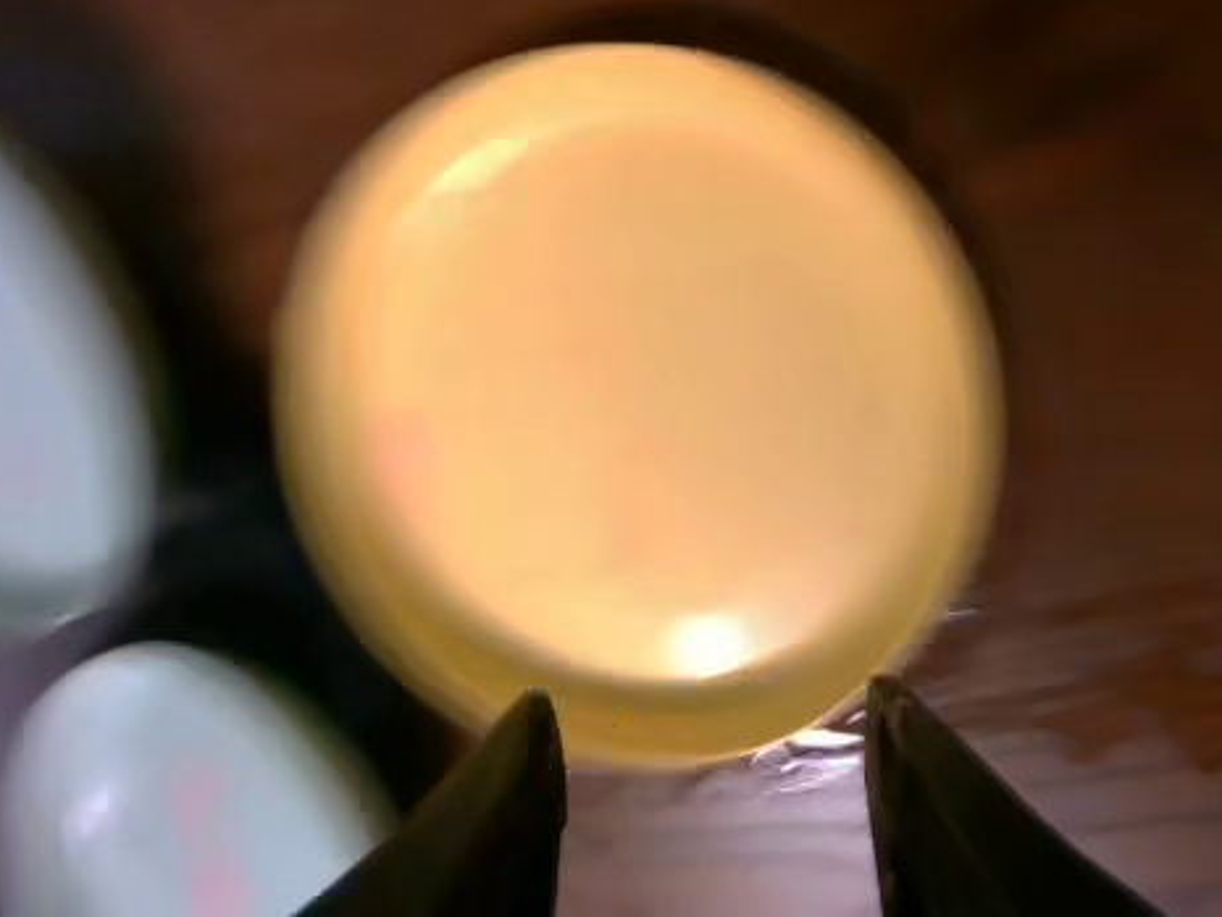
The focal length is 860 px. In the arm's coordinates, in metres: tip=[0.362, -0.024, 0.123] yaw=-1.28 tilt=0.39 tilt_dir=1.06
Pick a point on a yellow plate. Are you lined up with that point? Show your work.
Yellow plate: pixel (639, 377)
Where the gripper would land: (830, 501)
Error right in the image ≈ -0.051 m
Error up in the image ≈ 0.031 m
Image right, in the arm's axes = (cos(yaw), sin(yaw)) = (cos(-1.28), sin(-1.28)) = (0.287, -0.958)
Image up, in the arm's axes = (-sin(yaw), cos(yaw)) = (0.958, 0.287)
Move = error right × image right + error up × image up = -0.051 × (0.287, -0.958) + 0.031 × (0.958, 0.287) = (0.015, 0.058) m
Goal = tip + move = (0.362, -0.024) + (0.015, 0.058) = (0.377, 0.034) m
Length of the move = √(0.015² + 0.058²) = 0.060 m
Lined up (within 0.02 m)? 0.060 ≥ 0.02, so no
